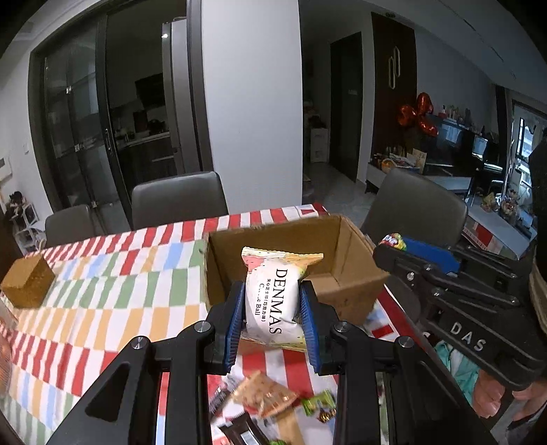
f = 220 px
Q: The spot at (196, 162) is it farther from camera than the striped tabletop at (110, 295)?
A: Yes
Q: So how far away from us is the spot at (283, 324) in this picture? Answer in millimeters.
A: 97 mm
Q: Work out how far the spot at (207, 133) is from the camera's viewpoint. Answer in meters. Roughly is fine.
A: 1.20 m
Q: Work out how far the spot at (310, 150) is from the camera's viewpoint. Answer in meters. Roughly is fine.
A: 3.39 m
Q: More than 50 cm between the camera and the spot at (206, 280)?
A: No
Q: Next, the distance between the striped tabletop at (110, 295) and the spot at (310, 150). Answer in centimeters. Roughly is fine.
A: 346 cm
